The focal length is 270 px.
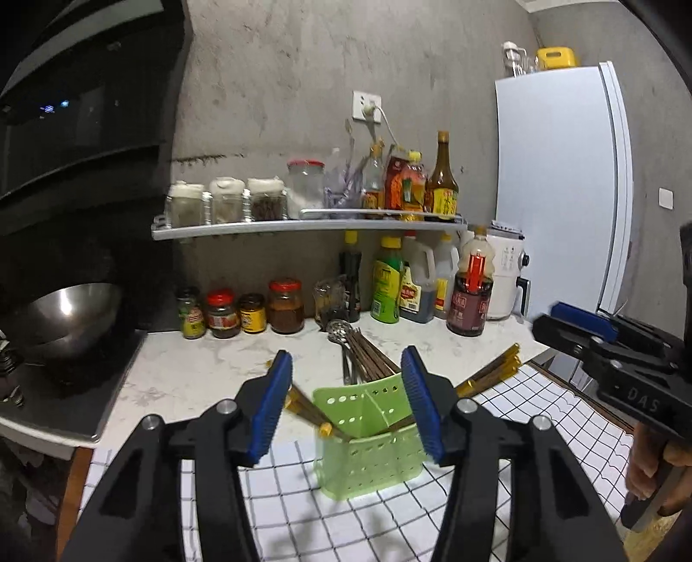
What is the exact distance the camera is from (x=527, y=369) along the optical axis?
0.516m

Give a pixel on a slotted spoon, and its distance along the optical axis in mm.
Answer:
(346,350), 598 mm

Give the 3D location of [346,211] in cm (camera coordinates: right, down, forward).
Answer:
(0.3, -18.3, 59.3)

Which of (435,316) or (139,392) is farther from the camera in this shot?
(435,316)

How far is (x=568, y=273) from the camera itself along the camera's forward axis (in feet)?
2.066

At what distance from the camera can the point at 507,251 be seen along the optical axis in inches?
27.12

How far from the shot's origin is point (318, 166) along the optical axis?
0.564 metres

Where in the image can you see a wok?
(65, 311)

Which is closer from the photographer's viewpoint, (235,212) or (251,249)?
(235,212)

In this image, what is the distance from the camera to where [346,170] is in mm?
579

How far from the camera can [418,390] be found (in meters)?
0.096

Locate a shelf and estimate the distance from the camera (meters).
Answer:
(302, 225), 0.553 meters

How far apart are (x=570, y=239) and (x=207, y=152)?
1.073 m

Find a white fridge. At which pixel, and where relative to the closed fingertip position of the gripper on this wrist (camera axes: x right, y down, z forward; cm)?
[562, 194], offset (69.8, -34.6, 47.0)

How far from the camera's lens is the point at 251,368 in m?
0.526

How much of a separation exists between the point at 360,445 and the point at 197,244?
1.980 feet

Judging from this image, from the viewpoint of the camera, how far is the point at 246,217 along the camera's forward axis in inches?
21.52

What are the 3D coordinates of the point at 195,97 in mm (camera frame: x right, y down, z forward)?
(-382, -497, 463)

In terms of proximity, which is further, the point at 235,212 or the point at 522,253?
the point at 522,253

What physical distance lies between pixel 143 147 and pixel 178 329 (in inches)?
19.57

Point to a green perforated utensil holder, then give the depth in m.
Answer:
(371, 437), 0.228 m

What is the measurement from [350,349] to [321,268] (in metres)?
0.249
